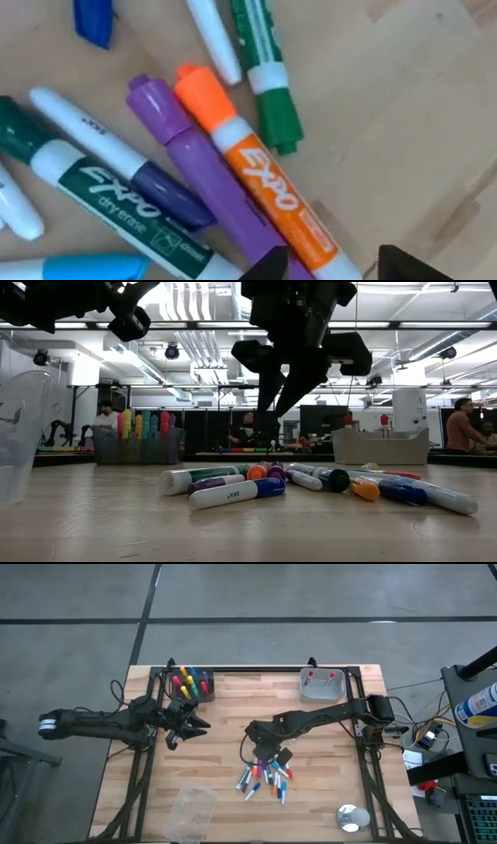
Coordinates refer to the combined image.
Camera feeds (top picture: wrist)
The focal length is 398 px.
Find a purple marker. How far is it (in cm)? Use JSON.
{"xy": [210, 196], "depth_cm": 16.4}
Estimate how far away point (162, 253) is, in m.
0.157
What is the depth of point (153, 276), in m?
0.171
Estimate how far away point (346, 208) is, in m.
0.194
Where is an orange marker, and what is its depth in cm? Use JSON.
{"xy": [270, 202], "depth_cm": 16.8}
